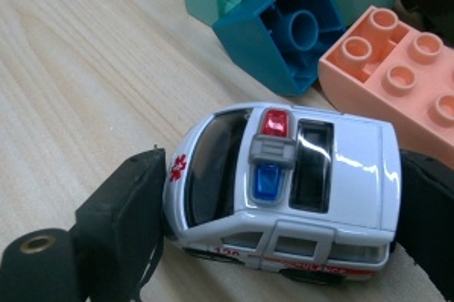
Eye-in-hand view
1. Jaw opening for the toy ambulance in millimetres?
57 millimetres.
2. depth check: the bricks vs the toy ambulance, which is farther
The bricks.
